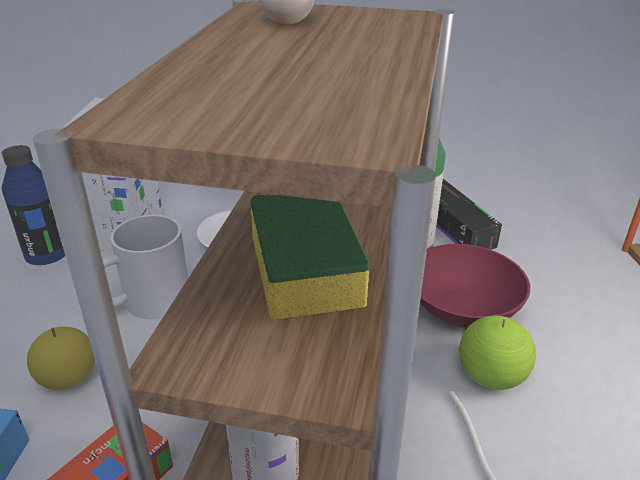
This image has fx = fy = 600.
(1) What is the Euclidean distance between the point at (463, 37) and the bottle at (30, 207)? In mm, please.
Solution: 1244 mm or so.
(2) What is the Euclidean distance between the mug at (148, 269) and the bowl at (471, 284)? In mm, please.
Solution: 368 mm or so.
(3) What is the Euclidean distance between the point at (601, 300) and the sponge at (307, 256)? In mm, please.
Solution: 452 mm or so.
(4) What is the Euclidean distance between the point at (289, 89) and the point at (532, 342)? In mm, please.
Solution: 372 mm or so.
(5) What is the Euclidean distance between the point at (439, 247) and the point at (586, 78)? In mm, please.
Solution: 846 mm or so.
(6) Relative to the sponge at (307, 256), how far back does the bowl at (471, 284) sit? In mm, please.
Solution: Just about 312 mm.
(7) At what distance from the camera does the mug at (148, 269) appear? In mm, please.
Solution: 628 mm from the camera.
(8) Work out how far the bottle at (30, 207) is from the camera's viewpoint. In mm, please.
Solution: 702 mm or so.
